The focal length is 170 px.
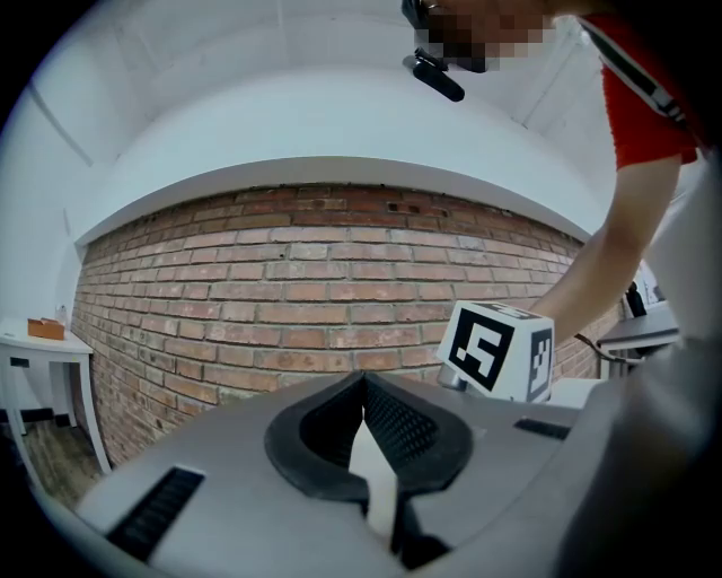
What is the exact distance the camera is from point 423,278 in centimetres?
48.4

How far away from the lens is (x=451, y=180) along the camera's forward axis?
0.469 meters

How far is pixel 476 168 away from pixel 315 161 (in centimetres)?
55.2

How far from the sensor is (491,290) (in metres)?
0.497

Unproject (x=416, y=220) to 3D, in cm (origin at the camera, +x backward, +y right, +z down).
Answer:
(-54.0, 18.9, -23.0)

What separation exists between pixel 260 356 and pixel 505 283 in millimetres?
821

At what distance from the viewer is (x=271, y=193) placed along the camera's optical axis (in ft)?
1.708

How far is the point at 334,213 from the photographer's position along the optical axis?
51.7cm

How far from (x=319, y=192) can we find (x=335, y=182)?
0.074 metres

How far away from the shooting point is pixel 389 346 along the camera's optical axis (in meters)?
0.423

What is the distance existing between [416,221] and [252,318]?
58.4 cm

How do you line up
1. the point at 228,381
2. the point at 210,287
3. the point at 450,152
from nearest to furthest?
the point at 228,381 < the point at 210,287 < the point at 450,152

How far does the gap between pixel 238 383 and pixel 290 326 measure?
0.214m

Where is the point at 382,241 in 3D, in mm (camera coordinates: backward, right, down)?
(-506, 67, -145)

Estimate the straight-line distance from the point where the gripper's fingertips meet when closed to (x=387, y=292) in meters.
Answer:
0.359

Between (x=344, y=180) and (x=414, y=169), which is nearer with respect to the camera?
(x=414, y=169)

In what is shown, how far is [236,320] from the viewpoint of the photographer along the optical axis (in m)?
0.400

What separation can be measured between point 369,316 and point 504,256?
58.5cm

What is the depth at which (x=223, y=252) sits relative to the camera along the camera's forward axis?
44.9 cm

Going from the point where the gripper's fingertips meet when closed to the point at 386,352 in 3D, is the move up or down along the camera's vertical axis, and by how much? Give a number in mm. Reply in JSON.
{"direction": "down", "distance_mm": 112}

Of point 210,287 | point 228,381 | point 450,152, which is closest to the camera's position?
point 228,381

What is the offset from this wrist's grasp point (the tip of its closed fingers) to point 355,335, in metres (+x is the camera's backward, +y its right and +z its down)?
(-0.313, -0.021, 0.067)

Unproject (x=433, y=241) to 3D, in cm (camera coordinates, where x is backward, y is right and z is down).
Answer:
(-52.4, 23.8, -15.6)

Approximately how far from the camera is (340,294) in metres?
0.449

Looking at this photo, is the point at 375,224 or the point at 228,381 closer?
the point at 228,381

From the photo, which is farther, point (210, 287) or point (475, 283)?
point (475, 283)

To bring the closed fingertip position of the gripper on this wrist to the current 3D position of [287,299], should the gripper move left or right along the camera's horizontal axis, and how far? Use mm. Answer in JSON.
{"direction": "left", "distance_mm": 205}
